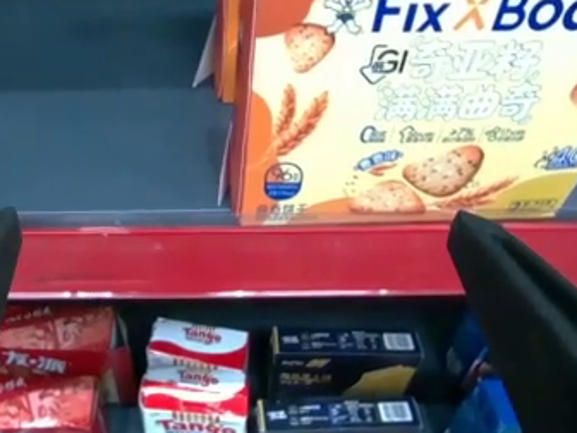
How far does the camera sit from the orange box near (442, 73)? No need to be exact.
=> about 250mm
